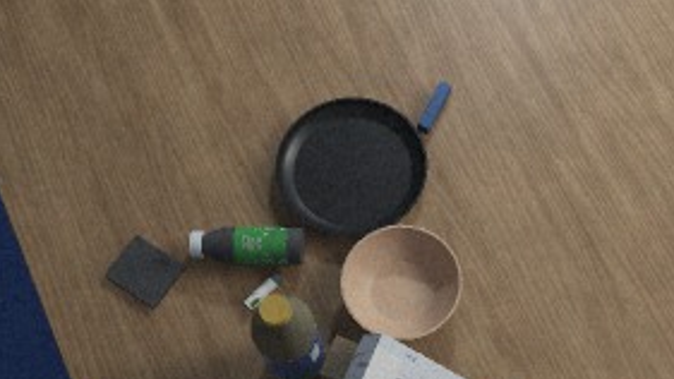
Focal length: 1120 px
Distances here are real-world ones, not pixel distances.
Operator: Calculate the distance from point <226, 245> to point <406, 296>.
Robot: 213 mm
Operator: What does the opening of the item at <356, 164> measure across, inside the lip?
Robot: 174 mm
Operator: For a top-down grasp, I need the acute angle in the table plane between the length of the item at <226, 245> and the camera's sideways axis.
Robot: 3°
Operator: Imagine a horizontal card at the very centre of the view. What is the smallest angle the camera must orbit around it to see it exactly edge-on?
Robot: 66°
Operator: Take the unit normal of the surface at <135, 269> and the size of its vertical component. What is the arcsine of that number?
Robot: 89°
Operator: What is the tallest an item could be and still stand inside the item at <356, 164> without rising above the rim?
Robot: 16 mm
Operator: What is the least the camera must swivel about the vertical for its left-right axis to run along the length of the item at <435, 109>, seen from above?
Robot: 63°
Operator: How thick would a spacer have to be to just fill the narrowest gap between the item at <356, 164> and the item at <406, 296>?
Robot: 12 mm
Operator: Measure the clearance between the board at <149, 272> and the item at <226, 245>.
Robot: 14 mm
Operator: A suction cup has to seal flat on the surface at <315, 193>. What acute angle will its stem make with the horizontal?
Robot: 89°
